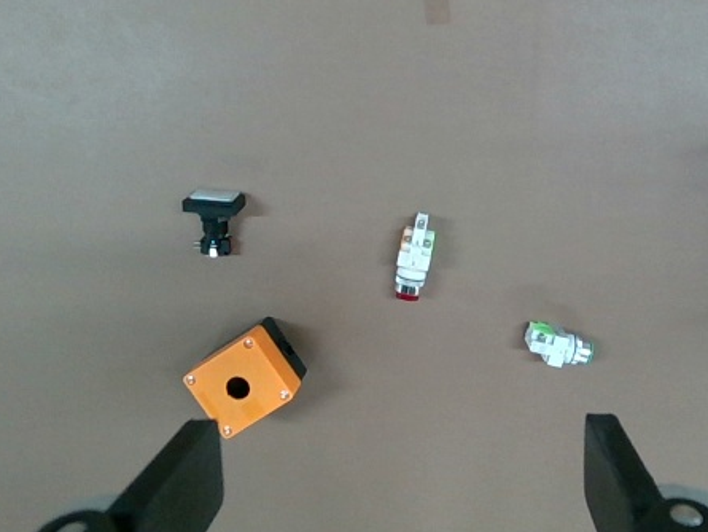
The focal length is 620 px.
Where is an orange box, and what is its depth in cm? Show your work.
Position in the image: (255, 375)
Opposite edges: (225, 345), (270, 413)
Apparent size = √((270 − 225)² + (413 − 345)²) = 82 px
Physical size ≈ 7.4 cm
Distance = focal length × physical size ÷ apparent size = 620 × 7.4 ÷ 82 = 56.0 cm
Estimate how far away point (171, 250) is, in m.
0.61
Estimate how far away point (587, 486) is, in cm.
14.7
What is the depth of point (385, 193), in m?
0.61
